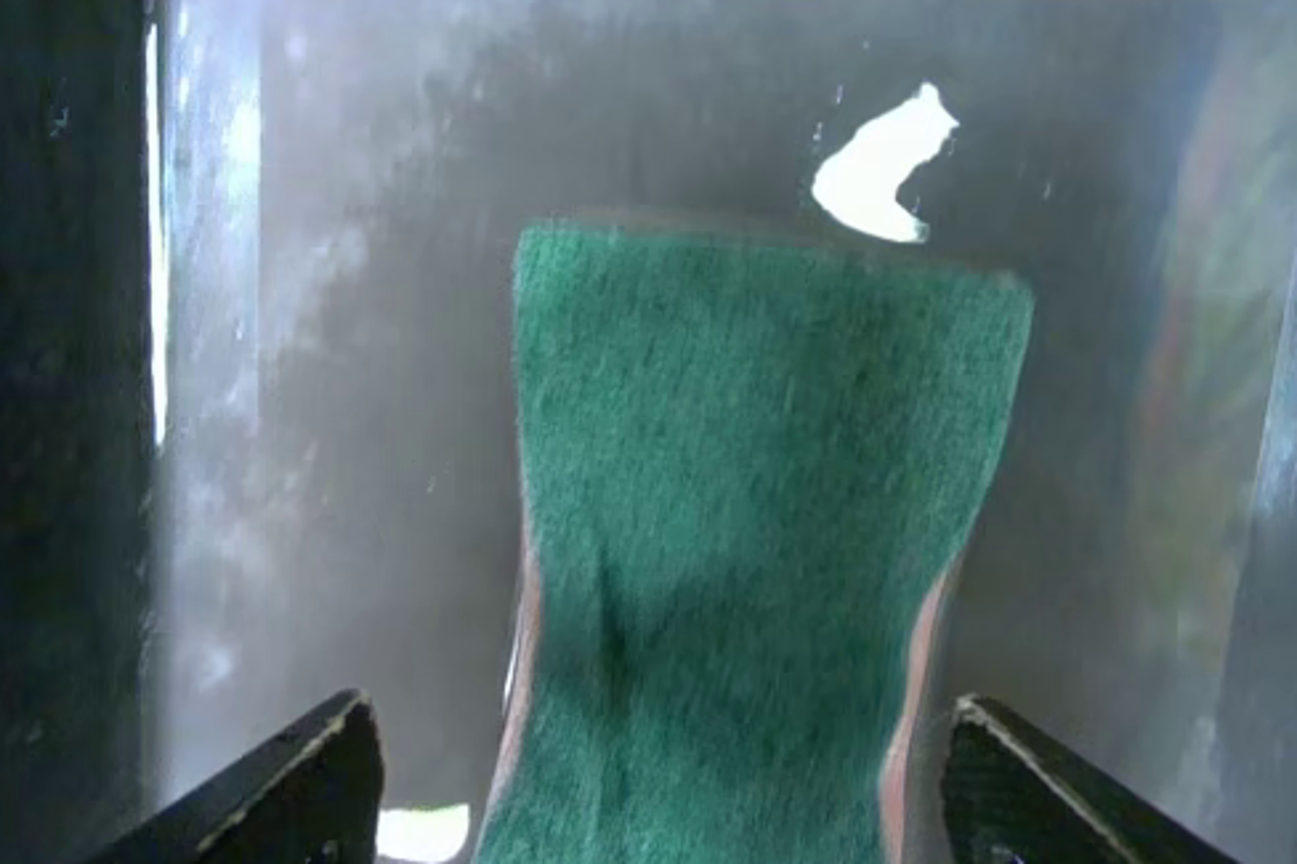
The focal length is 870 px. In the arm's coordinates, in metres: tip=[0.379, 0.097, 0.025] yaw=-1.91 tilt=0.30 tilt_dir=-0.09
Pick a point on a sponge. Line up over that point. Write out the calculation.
Sponge: pixel (748, 535)
Spot straight below the gripper: (658, 736)
Gap right in the image ≈ 0.010 m
Gap up in the image ≈ 0.024 m
Image right, in the arm's axes = (cos(yaw), sin(yaw)) = (cos(-1.91), sin(-1.91)) = (-0.333, -0.943)
Image up, in the arm's axes = (-sin(yaw), cos(yaw)) = (0.943, -0.333)
Move = gap right · image right + gap up · image up = 0.010 · (-0.333, -0.943) + 0.024 · (0.943, -0.333) = (0.019, -0.017) m
Goal = tip + move = (0.379, 0.097) + (0.019, -0.017) = (0.398, 0.080) m
Distance to move = √(0.019² + (-0.017)²) = 0.025 m
Lined up to begin with (within 0.02 m)? 0.025 ≥ 0.02, so no
